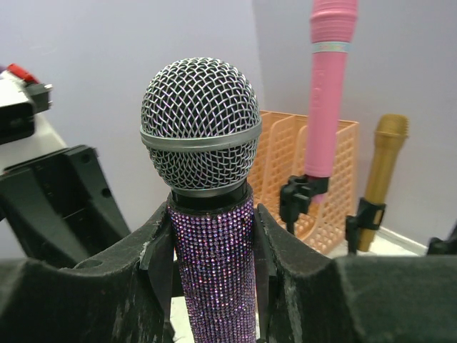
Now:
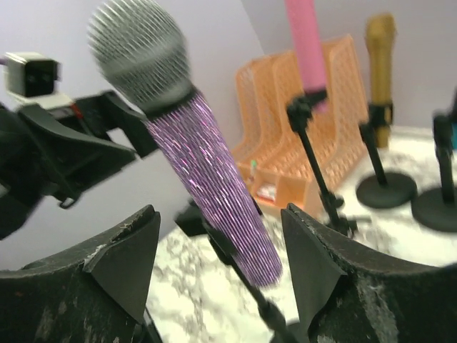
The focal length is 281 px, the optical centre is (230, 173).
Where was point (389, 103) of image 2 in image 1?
[382, 204]
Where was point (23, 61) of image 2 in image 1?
out of view
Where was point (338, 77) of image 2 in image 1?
[336, 159]
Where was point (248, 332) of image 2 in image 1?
out of view
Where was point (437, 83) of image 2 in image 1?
[427, 196]
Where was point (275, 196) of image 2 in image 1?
hidden
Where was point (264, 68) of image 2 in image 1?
[263, 123]
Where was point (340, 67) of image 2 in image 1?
[340, 150]
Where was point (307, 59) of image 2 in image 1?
[318, 141]
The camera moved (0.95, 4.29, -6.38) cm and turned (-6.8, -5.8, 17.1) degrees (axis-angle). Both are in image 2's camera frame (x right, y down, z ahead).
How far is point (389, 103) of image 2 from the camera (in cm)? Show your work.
In image 1: (382, 204)
Lens distortion: small
Corrected for the turn = (382, 204) rotated by (6.8, 5.8, -17.1) degrees = (419, 118)
Shift in x = 419 - 389 = 30 px
Pixels from centre = 419 - 230 = 189 px
Depth = (focal length · move right - pixels from centre · move ahead) / shift = (281 · 0.95 - 189 · (-6.38)) / 30 = (266.95 - (-1205.82)) / 30 = 1472.77 / 30 = 49.1 cm
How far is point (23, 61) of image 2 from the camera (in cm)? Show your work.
In image 1: out of view, so can't triangulate
Depth by eye ≈ 28.2 cm
